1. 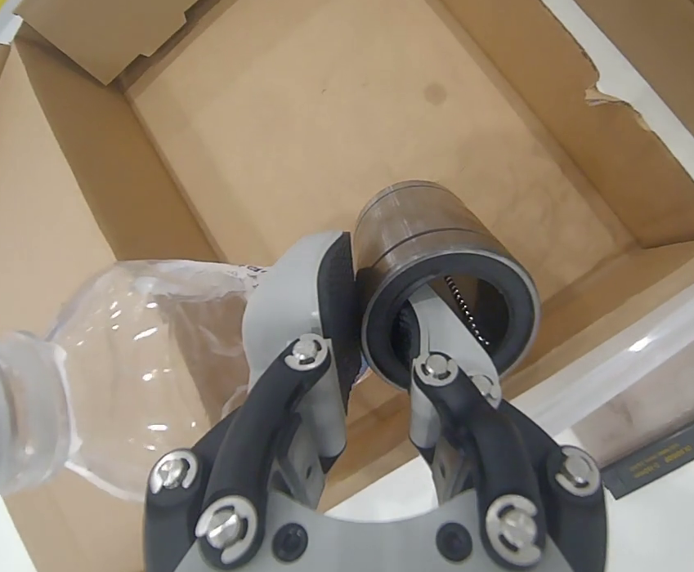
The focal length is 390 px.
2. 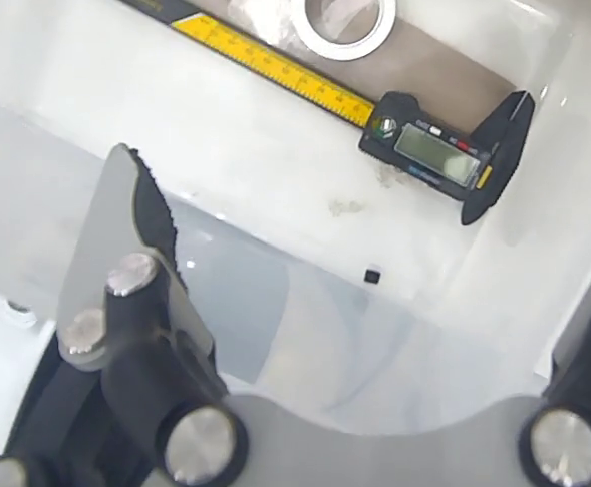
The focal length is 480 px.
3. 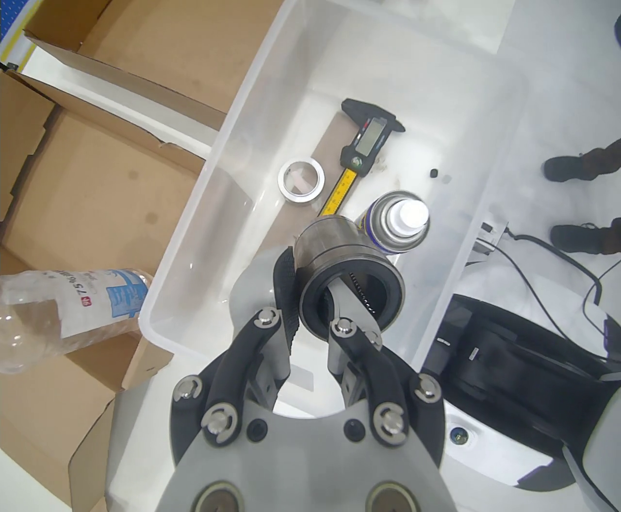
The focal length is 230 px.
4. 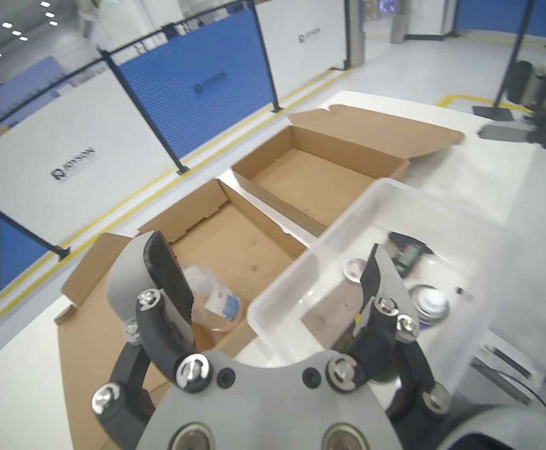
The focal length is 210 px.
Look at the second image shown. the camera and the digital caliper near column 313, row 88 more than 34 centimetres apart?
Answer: No.
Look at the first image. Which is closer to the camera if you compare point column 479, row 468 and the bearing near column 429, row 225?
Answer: Point column 479, row 468.
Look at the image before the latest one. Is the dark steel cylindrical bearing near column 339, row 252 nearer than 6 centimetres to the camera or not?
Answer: No.
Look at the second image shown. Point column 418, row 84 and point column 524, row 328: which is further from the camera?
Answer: Point column 418, row 84.
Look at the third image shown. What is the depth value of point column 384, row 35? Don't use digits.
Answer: Eighteen centimetres.
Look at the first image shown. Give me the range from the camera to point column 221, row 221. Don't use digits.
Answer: Twenty-six centimetres.
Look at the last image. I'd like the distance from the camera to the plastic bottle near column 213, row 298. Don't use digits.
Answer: Twenty-seven centimetres.
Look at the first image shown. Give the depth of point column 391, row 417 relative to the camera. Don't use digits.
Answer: Twenty-one centimetres.
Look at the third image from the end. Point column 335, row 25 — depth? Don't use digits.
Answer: Twenty-two centimetres.
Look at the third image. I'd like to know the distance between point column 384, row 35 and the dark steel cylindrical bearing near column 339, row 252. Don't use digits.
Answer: Twenty centimetres.
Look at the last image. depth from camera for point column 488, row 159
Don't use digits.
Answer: Forty-one centimetres.
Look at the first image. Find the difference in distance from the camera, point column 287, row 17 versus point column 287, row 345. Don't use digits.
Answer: Fourteen centimetres.
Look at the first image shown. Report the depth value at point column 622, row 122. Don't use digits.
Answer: Fourteen centimetres.
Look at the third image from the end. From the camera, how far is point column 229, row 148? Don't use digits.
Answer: Twenty-six centimetres.
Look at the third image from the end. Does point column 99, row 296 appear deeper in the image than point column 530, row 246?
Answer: No.
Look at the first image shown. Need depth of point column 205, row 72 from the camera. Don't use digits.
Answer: Twenty-six centimetres.
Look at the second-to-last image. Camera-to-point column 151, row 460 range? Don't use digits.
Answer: Twenty-six centimetres.
